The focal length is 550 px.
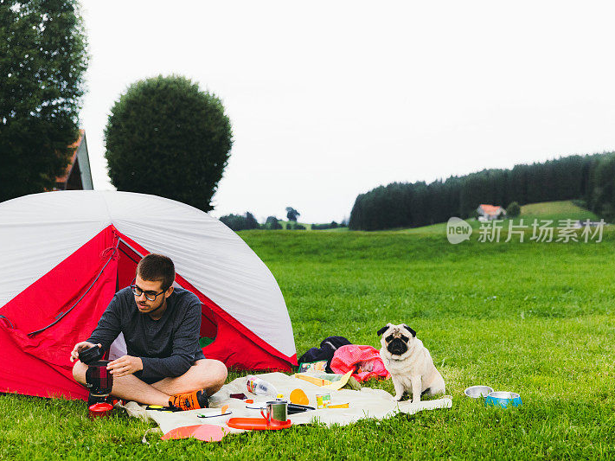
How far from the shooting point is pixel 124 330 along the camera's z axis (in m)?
3.95

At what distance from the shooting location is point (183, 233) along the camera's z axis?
5328 millimetres

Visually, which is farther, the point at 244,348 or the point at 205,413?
the point at 244,348

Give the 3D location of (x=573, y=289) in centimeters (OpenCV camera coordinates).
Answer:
(549, 121, 1153)

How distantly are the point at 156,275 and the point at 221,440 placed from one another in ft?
3.84

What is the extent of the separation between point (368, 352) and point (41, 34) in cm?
1880

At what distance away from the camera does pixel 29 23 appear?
18.7 metres

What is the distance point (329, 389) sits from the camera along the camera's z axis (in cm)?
462

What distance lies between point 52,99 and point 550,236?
19.5 meters

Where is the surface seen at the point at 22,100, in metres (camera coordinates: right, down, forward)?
(-9.74, -4.44, 18.63)

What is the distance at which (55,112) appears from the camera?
19.7 meters

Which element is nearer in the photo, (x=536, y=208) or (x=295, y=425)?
(x=295, y=425)

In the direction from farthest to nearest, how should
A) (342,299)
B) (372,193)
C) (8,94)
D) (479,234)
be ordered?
(372,193)
(479,234)
(8,94)
(342,299)

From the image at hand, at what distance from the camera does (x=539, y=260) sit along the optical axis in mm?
17884

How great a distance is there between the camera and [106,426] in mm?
3571

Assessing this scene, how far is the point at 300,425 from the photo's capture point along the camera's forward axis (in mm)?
3613

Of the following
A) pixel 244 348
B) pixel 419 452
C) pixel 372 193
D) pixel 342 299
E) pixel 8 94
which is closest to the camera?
pixel 419 452

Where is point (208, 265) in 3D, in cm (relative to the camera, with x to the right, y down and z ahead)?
(-94, 34, 523)

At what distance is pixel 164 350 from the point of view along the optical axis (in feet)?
13.0

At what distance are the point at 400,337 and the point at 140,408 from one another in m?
1.90

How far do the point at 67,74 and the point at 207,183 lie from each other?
6.70 metres

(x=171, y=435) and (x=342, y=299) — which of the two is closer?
(x=171, y=435)

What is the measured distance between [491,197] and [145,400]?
960 inches
